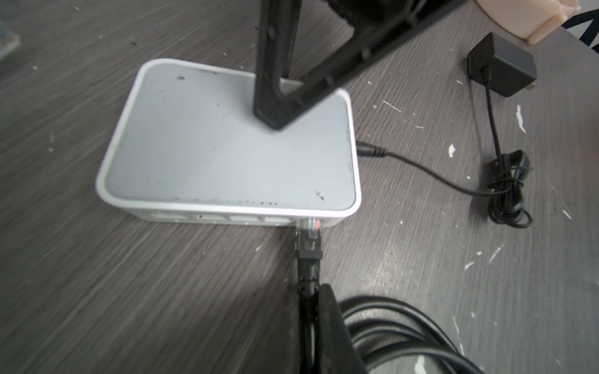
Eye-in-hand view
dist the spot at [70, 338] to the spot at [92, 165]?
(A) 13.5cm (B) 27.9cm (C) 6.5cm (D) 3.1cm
C
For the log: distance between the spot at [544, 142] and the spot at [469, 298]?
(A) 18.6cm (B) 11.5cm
A
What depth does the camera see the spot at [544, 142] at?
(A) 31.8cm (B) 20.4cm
B
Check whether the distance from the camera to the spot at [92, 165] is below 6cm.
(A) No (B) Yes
A
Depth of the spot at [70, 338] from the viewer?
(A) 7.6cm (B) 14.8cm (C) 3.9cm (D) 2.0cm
A
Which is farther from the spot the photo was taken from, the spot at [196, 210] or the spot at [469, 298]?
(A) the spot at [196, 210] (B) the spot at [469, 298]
B
